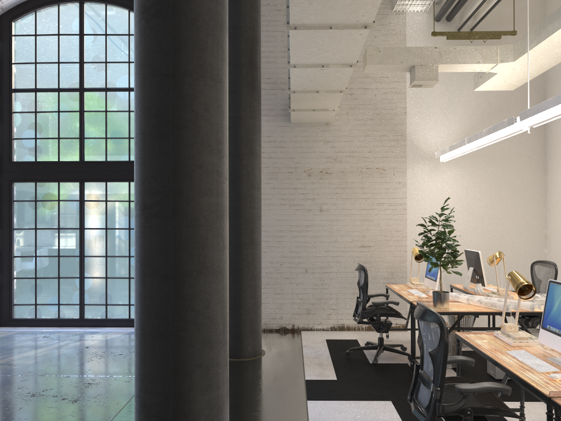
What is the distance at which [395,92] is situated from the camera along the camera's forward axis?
7.00 meters

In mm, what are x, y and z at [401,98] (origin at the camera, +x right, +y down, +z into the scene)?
(1748, -1714, 6998)

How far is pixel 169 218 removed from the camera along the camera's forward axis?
8.28 ft

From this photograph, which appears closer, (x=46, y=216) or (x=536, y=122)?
(x=536, y=122)

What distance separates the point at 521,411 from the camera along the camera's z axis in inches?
147

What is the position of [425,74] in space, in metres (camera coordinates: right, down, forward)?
(1.41, -1.39, 4.70)

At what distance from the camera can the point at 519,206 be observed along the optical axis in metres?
6.95

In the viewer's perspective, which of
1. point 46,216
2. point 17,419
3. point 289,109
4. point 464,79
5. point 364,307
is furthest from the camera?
point 46,216

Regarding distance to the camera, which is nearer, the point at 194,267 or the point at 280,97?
the point at 194,267

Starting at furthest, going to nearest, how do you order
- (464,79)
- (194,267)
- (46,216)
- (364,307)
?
1. (46,216)
2. (464,79)
3. (364,307)
4. (194,267)

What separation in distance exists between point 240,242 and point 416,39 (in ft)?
13.1

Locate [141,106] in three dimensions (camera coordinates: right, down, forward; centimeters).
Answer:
(-74, -60, 260)

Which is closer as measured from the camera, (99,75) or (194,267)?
(194,267)

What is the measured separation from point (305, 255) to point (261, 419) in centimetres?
333

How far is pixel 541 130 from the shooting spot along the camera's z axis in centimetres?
695

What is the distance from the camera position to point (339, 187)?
7.01 m

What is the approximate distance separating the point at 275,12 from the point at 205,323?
570cm

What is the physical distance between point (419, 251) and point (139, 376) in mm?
3067

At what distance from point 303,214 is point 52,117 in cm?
412

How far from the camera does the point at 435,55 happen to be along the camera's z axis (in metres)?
4.68

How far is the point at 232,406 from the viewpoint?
4.19 m

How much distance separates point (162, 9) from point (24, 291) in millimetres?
6315

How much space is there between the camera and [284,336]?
22.0 feet
